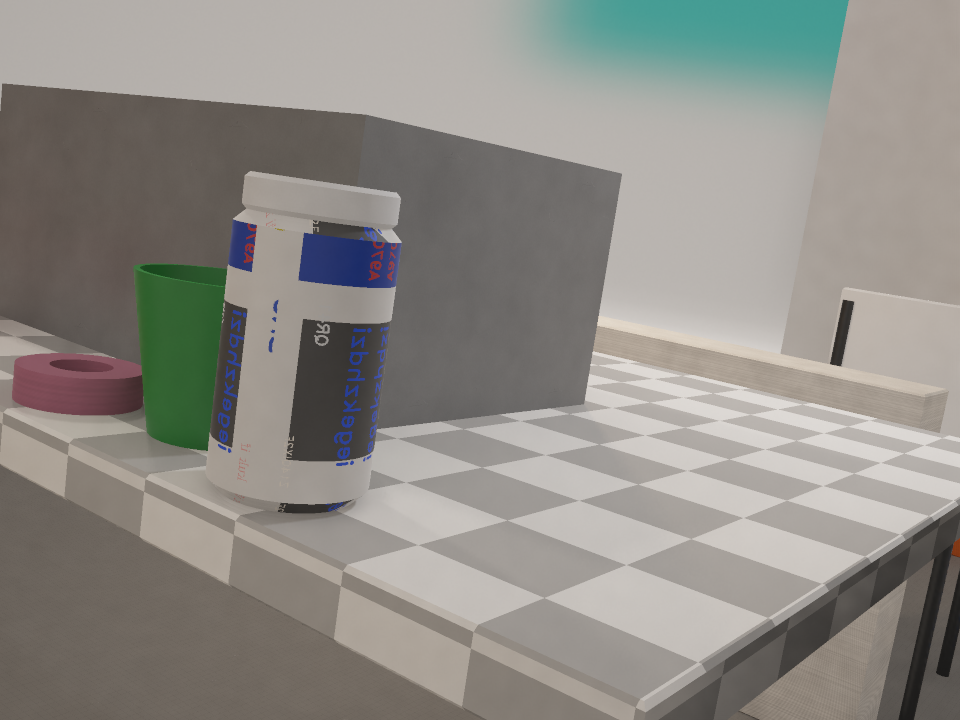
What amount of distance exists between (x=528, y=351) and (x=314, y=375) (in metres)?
0.298

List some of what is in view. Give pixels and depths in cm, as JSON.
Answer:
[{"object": "jar", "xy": [303, 343], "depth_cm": 39.0}]

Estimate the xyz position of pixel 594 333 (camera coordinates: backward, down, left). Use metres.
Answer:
(-0.736, -0.019, -0.084)

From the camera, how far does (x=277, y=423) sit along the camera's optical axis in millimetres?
394

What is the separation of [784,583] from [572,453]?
19.0 cm

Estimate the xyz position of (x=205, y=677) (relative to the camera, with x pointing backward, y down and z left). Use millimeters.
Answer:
(-1838, 580, 501)

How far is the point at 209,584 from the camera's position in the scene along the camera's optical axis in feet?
7.375

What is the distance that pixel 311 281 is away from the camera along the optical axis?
0.386m

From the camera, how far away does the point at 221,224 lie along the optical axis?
59.0cm

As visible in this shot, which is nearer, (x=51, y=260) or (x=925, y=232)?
(x=51, y=260)

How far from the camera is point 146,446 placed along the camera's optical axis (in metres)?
0.471

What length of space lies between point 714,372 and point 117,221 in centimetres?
153.9

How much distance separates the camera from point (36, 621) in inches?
76.99

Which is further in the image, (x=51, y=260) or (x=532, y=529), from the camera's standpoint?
(x=51, y=260)

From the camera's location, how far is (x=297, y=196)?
1.261ft

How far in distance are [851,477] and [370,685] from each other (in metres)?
1.447

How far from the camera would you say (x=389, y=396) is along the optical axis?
57.5cm

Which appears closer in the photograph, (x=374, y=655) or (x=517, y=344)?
(x=374, y=655)
